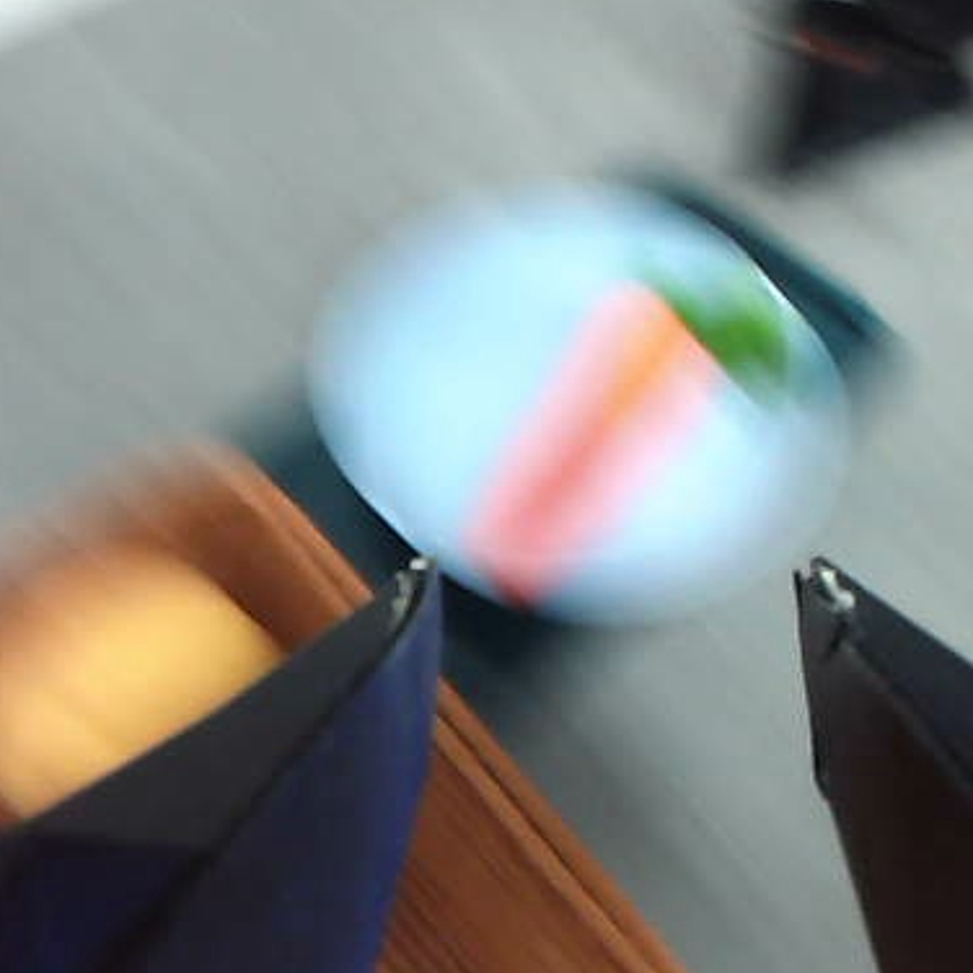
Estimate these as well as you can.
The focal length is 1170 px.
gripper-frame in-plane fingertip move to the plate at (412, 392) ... 9 cm left, 12 cm down.
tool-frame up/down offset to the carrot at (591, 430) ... 13 cm down.
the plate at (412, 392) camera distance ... 51 cm.
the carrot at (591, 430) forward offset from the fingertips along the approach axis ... 34 cm.
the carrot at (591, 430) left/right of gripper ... Left.
